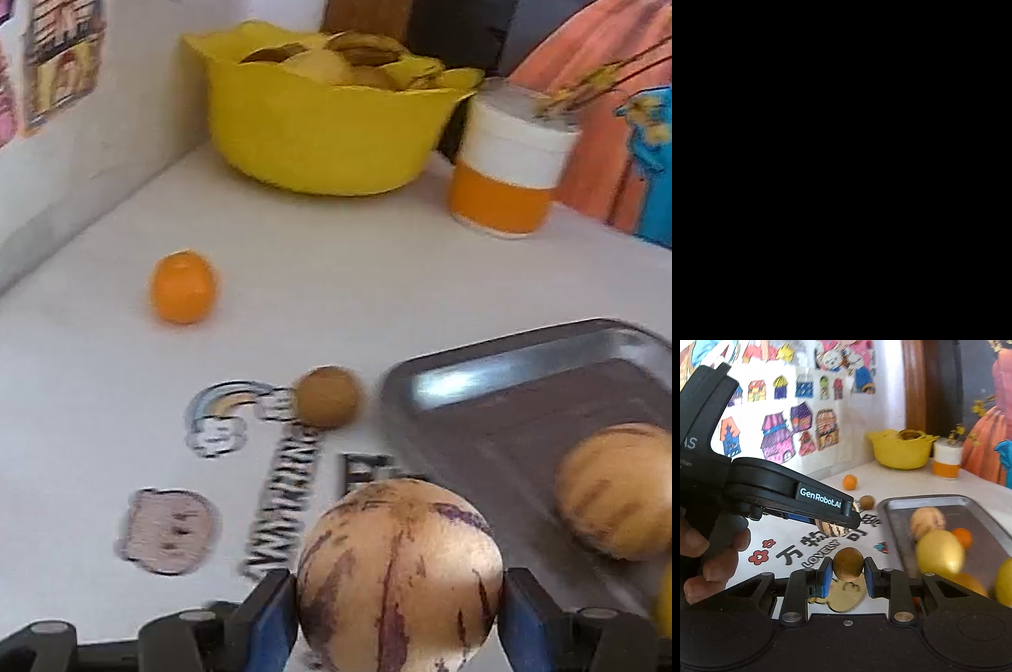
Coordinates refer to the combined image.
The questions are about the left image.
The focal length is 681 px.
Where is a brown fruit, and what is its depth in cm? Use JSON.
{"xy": [331, 393], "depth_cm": 27.0}
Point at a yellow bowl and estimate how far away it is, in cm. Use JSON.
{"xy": [328, 126], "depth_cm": 40.4}
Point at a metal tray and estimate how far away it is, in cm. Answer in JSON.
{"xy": [539, 372], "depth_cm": 34.7}
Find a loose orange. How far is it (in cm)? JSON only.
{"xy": [184, 286], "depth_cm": 29.9}
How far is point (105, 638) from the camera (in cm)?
18.0
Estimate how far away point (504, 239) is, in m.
0.487
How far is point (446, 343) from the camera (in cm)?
35.5
